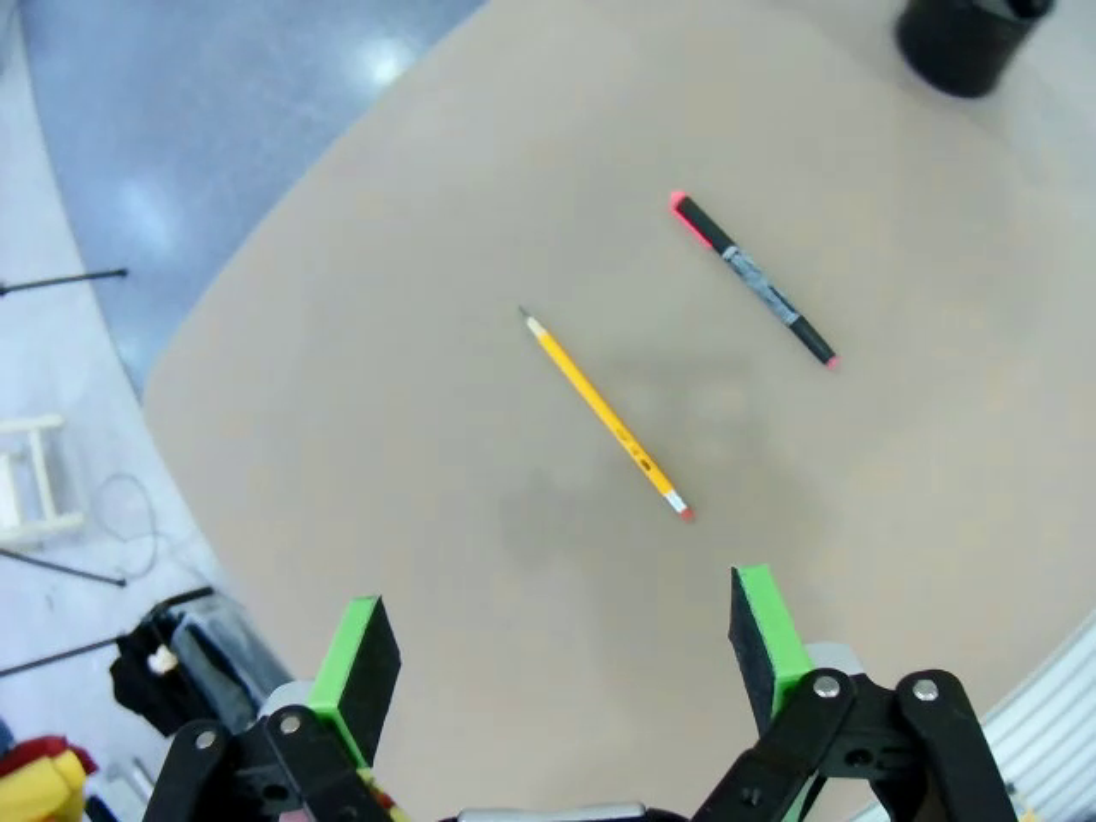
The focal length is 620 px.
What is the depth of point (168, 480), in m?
1.634
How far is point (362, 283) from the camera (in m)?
0.409
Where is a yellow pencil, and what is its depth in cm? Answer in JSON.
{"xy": [629, 444], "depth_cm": 35.7}
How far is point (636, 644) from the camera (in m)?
0.364
